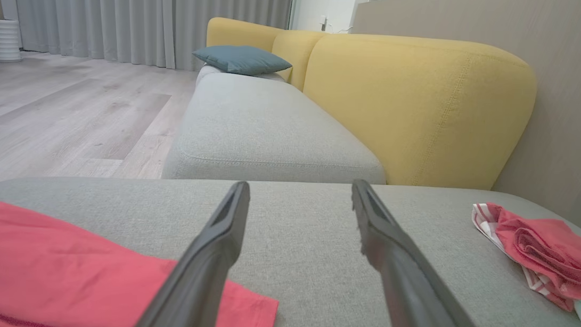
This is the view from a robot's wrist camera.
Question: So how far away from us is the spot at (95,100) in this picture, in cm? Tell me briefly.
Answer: The camera depth at the spot at (95,100) is 176.1 centimeters.

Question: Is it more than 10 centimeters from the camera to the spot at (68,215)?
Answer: Yes

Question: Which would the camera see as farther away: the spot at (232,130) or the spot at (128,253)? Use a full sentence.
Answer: Comparing how far the spot at (232,130) and the spot at (128,253) are from the camera, the farther is the spot at (232,130).

